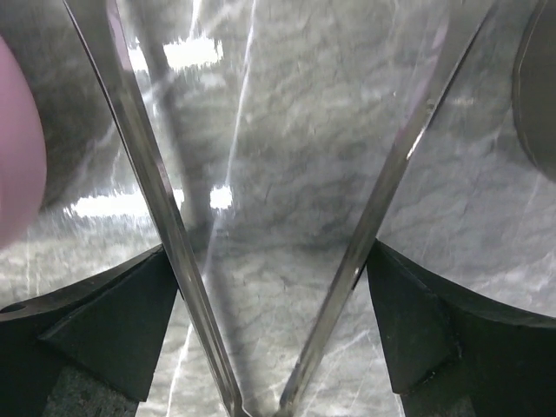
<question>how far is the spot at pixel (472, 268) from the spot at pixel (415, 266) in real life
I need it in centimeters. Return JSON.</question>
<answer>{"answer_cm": 6.1}</answer>
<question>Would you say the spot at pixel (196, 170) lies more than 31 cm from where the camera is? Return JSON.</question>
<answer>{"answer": false}</answer>
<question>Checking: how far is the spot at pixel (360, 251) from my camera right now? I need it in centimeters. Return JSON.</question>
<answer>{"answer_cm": 15.1}</answer>
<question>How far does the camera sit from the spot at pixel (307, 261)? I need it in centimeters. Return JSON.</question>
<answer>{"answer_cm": 15.4}</answer>
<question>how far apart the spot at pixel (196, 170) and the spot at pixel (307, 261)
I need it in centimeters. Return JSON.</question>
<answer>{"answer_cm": 6.2}</answer>
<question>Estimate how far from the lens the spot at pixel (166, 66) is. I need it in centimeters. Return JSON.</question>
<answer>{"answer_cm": 12.3}</answer>
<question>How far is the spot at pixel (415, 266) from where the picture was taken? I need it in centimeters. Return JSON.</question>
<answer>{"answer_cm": 11.1}</answer>
